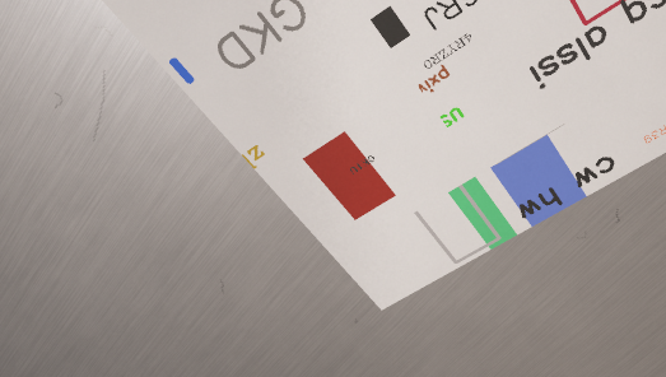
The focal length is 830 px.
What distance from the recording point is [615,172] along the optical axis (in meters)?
0.383

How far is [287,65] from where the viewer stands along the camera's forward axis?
13.55 inches

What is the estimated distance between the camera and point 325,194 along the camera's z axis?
0.379 metres

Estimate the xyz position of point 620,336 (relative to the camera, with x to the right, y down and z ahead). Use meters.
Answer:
(0.149, 0.077, 0.439)

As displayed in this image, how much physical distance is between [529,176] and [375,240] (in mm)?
76

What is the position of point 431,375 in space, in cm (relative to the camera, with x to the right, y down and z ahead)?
(5.2, 10.0, 44.5)

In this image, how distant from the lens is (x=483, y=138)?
0.369m

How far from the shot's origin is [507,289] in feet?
1.366

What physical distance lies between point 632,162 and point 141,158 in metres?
0.218

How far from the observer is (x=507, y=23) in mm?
341

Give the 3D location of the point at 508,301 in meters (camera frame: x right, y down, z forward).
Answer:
(0.088, 0.057, 0.421)

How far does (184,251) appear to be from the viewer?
15.40 inches

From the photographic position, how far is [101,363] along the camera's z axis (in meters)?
0.426

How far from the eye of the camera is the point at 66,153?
0.359m
